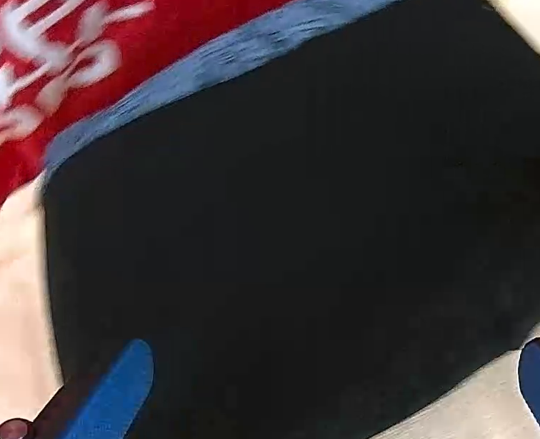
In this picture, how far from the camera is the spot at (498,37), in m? The depth is 0.186 m.
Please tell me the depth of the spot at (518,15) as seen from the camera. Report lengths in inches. Depth: 10.7 in.
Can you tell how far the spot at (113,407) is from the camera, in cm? Somewhere near 9.0 cm.
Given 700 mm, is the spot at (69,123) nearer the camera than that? Yes
